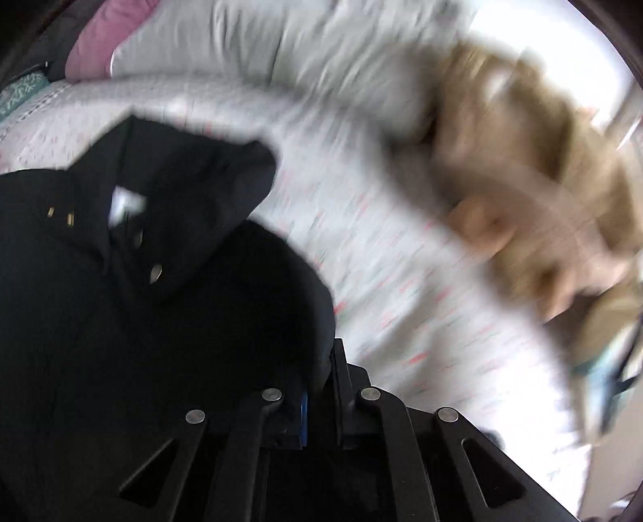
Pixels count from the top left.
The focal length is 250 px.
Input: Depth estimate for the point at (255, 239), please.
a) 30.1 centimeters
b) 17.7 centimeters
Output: b)
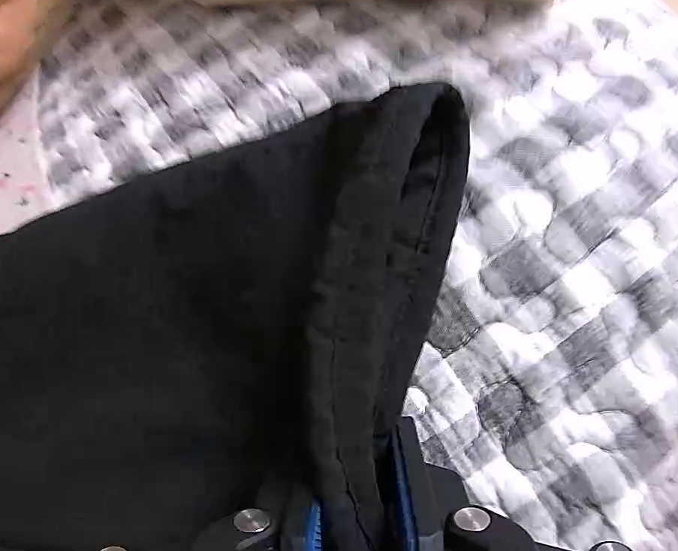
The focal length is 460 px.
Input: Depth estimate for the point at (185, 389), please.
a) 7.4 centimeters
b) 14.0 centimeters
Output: b)
